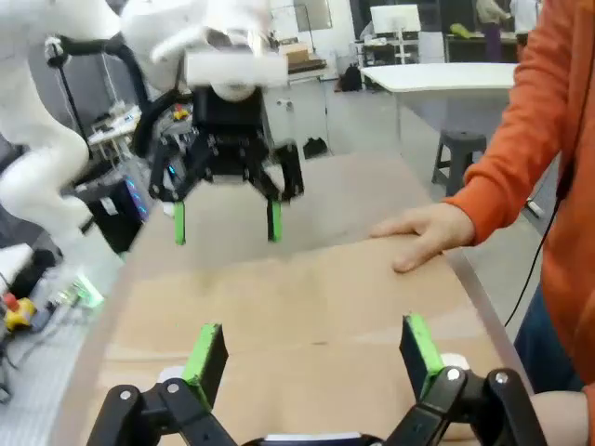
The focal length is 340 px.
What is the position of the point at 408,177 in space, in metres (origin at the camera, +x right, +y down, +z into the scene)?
(0.226, -0.108, 0.660)

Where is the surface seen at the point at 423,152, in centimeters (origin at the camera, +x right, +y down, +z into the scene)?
(99.1, -61.6, 249.2)

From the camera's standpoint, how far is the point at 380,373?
23.3 centimetres

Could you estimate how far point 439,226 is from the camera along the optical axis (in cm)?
32.0

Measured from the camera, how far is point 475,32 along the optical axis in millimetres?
4282

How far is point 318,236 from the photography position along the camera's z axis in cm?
55.5

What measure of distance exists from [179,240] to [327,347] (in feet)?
0.538

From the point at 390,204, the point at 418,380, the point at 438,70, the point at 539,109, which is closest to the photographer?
the point at 418,380

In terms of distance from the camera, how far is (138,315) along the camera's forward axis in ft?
1.077

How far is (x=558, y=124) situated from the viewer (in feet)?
0.930

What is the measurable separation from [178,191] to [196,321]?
0.413ft

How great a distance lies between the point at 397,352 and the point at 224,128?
0.247m

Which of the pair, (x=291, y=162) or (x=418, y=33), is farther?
(x=418, y=33)

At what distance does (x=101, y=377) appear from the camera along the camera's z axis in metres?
0.261

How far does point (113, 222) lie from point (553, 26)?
7.037 feet

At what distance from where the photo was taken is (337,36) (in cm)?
473.5

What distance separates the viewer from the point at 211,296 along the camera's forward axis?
0.337 metres

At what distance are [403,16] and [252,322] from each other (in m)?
4.577

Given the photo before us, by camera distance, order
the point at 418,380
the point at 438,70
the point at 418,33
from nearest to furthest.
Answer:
the point at 418,380
the point at 438,70
the point at 418,33

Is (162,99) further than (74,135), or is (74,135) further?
(74,135)

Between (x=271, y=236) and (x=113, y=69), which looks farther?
(x=113, y=69)

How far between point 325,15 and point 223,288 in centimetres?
553.0

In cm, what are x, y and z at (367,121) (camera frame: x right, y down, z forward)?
(72.9, -114.7, 335.3)
